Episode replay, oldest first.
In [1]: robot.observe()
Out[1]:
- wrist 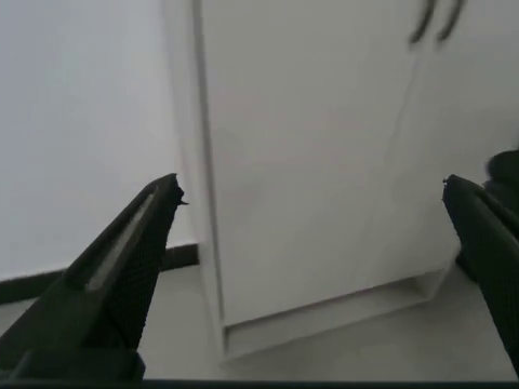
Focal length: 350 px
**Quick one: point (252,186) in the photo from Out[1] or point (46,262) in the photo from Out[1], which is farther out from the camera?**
point (46,262) in the photo from Out[1]

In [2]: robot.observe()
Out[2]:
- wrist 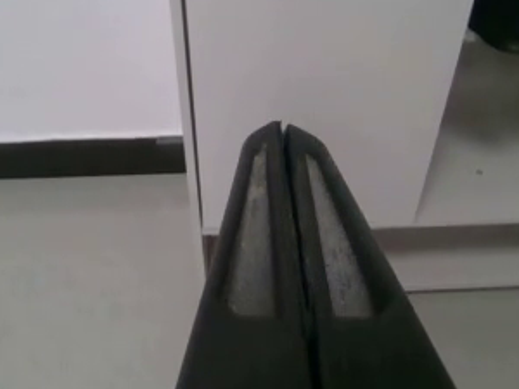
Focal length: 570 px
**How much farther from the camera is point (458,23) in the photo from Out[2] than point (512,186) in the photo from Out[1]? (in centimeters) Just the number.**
18.1

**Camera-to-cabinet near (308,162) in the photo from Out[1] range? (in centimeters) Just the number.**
37.2

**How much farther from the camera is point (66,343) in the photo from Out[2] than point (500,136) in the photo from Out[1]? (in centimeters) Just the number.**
15.7

